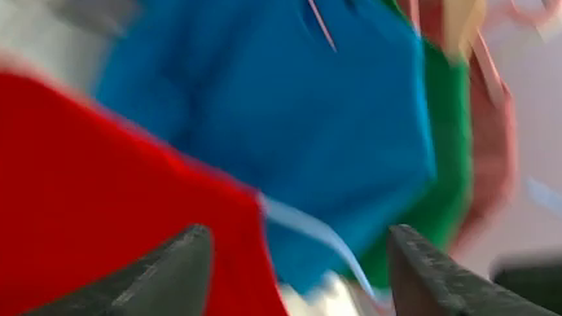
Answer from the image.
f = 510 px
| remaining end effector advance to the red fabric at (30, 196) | 5cm |
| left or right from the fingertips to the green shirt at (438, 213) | right |
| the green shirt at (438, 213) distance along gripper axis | 24cm |
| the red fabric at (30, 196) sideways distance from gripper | left by 12cm |
